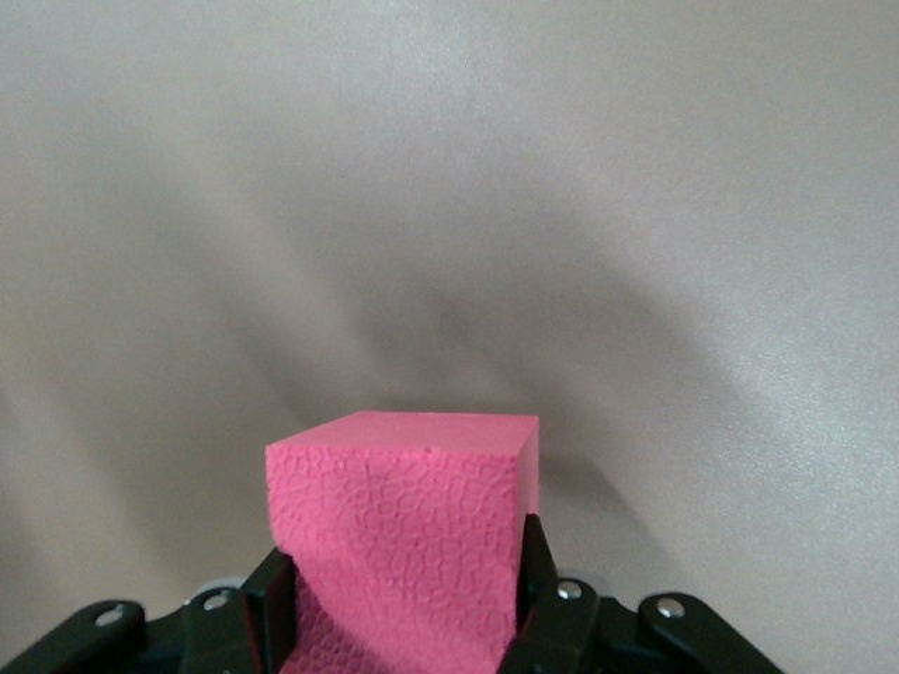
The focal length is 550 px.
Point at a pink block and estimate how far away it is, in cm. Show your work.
Location: (398, 509)
Opposite edges: (276, 542), (520, 542)
Apparent span = 520 - 276 = 244 px
Actual span: about 5.9 cm
Depth = focal length * actual span / apparent span = 550 * 5.9 / 244 = 13.3 cm
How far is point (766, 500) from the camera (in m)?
0.179
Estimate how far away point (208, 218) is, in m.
0.253
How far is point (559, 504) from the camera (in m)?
0.202
